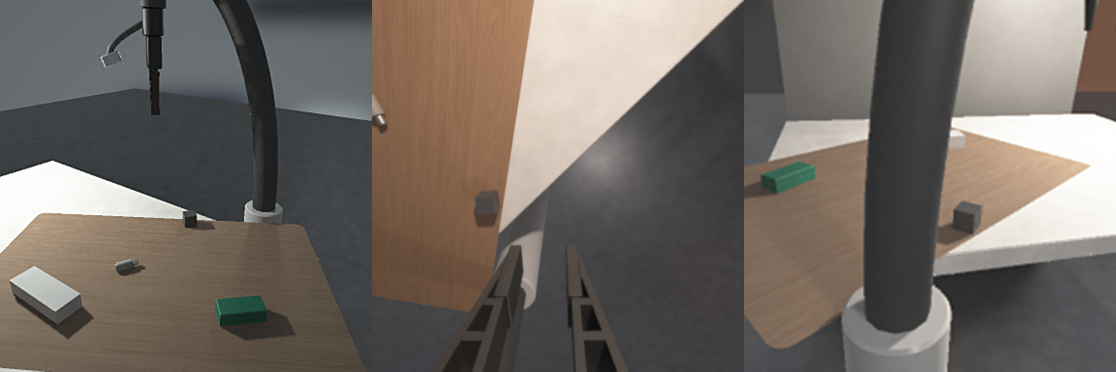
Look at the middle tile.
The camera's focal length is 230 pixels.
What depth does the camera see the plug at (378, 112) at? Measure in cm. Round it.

Depth: 31 centimeters.

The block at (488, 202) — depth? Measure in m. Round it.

Around 0.34 meters.

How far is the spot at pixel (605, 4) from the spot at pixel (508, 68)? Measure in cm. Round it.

14 centimeters or so.

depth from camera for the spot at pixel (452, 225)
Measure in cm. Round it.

39 centimeters.

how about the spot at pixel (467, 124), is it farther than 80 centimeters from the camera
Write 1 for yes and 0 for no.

0

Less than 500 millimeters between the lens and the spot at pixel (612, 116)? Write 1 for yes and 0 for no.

1

